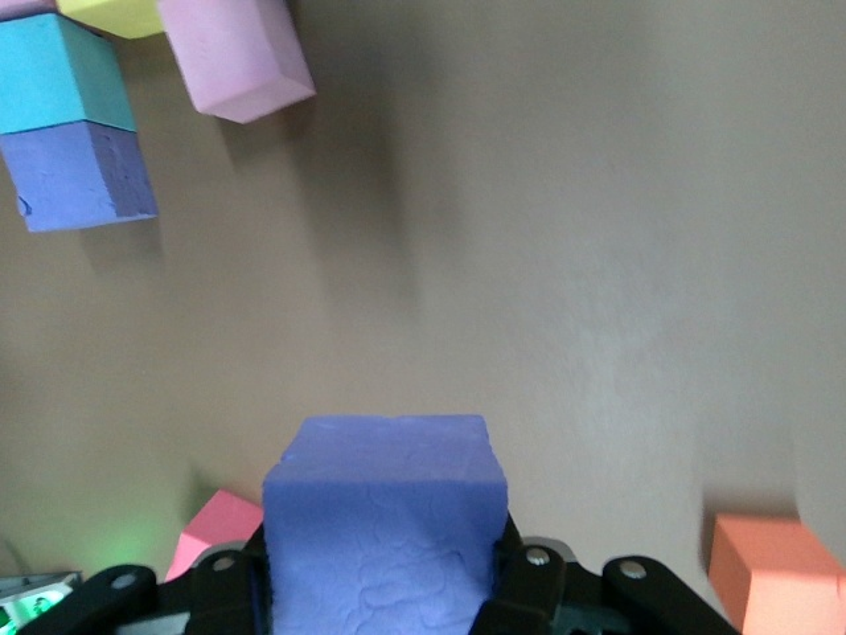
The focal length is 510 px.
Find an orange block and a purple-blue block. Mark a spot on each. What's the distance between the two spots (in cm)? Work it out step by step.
Orange block: at (780, 585), depth ~ 33.7 cm
Purple-blue block: at (386, 509), depth ~ 11.9 cm
Offset in the image plane ~ 27.8 cm
Depth offset = 33.7 - 11.9 = 21.8 cm
Straight-line distance = sqrt(offset in the image plane**2 + depth offset**2) = sqrt(27.8**2 + 21.8**2) = 35.3 cm
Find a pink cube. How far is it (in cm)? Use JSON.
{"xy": [235, 46], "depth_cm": 29.4}
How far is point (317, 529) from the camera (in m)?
0.119
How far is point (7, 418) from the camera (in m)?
0.461
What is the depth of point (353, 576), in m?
0.120
